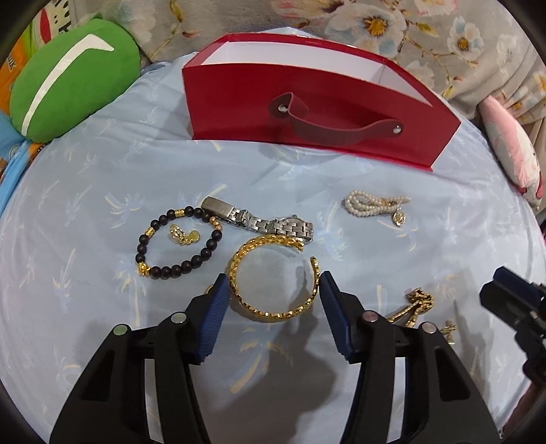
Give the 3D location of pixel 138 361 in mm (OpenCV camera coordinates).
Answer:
(-54, 56, 58)

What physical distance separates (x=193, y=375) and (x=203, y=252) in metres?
0.084

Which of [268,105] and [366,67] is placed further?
[366,67]

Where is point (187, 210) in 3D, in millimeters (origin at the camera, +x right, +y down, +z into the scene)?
(-68, -9, 157)

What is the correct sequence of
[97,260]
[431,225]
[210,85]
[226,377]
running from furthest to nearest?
[431,225], [210,85], [97,260], [226,377]

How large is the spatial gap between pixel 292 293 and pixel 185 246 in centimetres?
8.5

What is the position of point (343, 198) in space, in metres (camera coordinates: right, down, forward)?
(0.063, -0.021, 0.182)

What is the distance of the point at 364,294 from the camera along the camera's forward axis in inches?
5.32

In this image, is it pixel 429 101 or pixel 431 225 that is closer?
pixel 431 225

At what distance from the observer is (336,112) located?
0.181 metres

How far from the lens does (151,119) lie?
23.9 cm

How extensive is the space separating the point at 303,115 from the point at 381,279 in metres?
0.157

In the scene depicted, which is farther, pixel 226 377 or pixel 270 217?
pixel 270 217

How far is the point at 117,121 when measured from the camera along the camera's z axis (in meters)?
0.241

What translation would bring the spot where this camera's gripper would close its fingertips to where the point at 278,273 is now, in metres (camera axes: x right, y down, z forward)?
(0.004, 0.000, 0.010)

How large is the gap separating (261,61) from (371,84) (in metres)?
0.268

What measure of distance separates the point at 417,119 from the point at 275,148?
6.53 inches

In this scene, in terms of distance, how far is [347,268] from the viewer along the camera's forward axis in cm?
14.6

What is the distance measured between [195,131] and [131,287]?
16.6 cm

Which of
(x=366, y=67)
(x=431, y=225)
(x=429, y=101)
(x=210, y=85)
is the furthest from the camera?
(x=366, y=67)

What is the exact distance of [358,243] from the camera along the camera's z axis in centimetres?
15.8

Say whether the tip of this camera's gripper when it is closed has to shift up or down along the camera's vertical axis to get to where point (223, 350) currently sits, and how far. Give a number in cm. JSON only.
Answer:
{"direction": "down", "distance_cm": 4.4}

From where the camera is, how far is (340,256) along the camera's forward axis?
0.151 metres

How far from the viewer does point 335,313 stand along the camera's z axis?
0.286 ft

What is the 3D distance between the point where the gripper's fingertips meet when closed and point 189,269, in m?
0.057

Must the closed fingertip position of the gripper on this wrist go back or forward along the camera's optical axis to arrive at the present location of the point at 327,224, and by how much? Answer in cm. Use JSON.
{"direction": "forward", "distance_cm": 3.5}

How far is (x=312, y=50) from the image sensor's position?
292 millimetres
